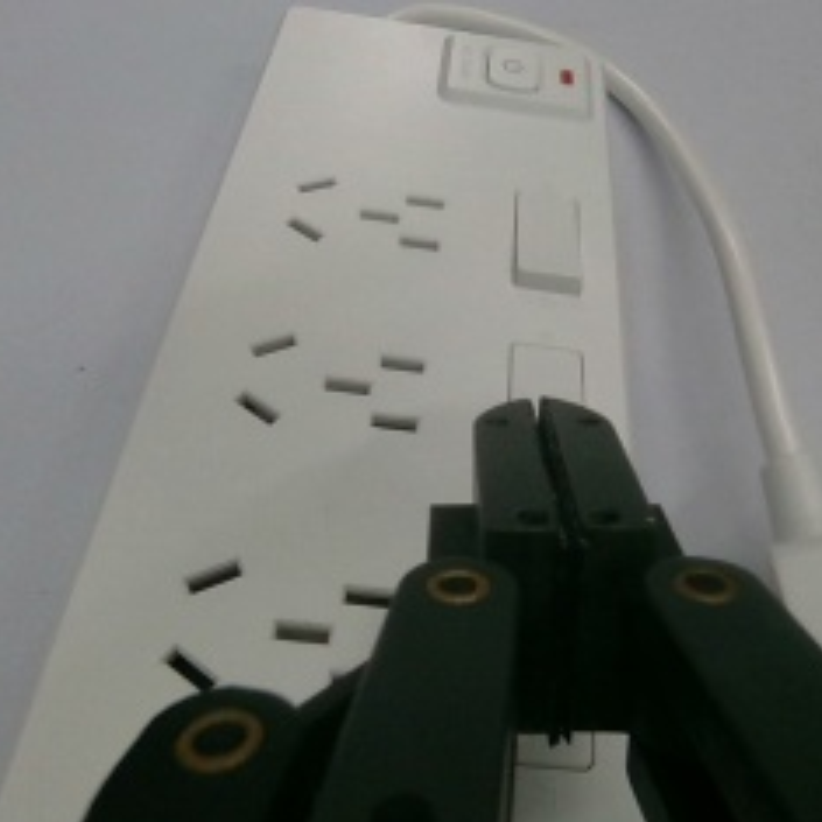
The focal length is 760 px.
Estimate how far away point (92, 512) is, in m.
0.139
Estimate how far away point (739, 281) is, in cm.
16.0
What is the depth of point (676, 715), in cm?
6.6
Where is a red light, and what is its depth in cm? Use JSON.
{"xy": [564, 75], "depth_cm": 19.0}
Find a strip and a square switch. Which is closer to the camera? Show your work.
Strip: pixel (330, 369), depth: about 13.3 cm
Square switch: pixel (547, 239), depth: about 15.6 cm
Depths: 13.3 < 15.6
Closer to the camera: strip
